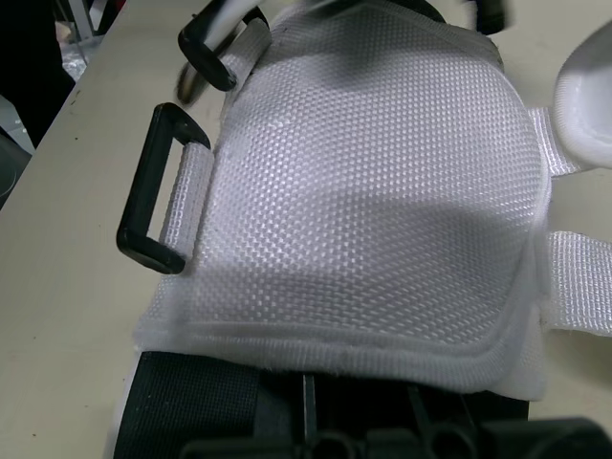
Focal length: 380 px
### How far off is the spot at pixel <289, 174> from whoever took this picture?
About 73 mm.

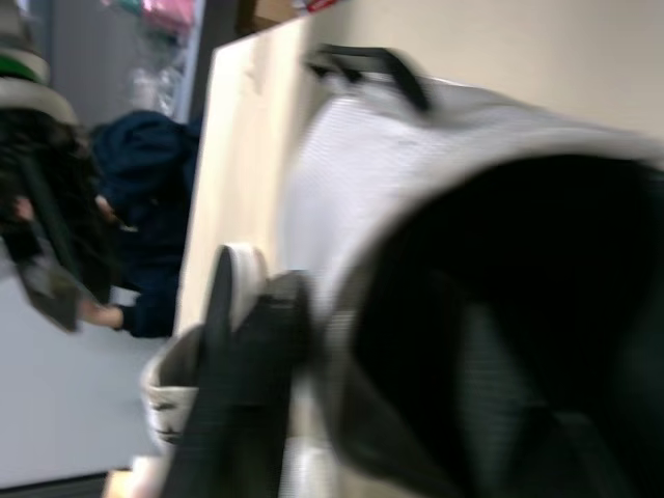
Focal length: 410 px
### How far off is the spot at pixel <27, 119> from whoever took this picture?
About 177 mm.

